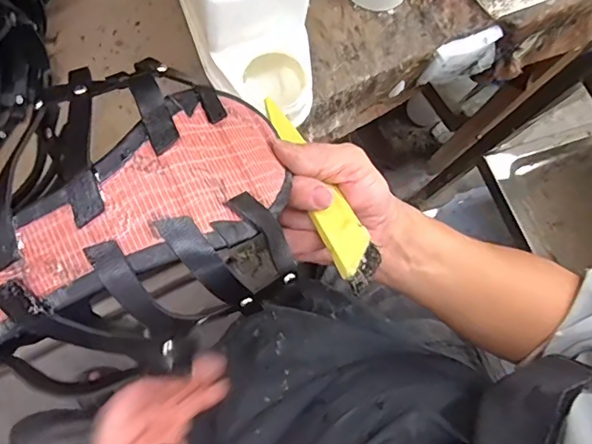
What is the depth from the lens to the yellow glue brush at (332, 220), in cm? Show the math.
Opposite edges: (270, 98), (368, 284)
Real span parallel to the image plane ≈ 13.1 cm
Span in the image = √((368 - 270)² + (284 - 98)²) = 210 px
Focal length ≈ 490 px
Distance from the camera = focal length × real span / span in the image = 490 × 13.1 / 210 = 30.6 cm
